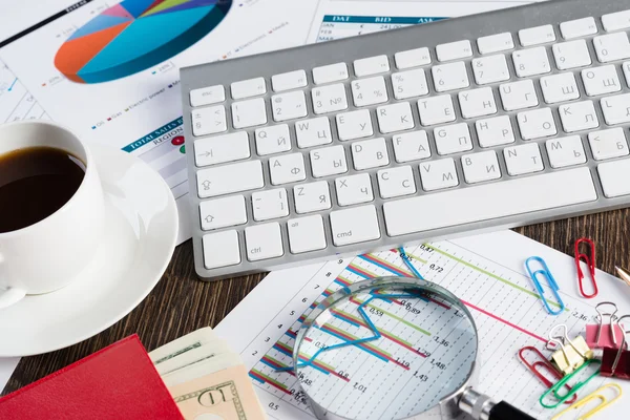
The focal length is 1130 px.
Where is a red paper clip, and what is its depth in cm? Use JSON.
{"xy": [588, 263], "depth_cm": 46.8}
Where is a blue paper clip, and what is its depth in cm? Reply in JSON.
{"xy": [549, 281], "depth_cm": 46.3}
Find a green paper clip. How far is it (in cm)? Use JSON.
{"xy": [572, 387], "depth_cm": 43.2}
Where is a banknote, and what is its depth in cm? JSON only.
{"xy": [183, 345], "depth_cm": 45.6}
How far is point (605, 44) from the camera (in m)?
0.509
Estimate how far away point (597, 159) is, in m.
0.480
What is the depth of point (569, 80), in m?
0.500
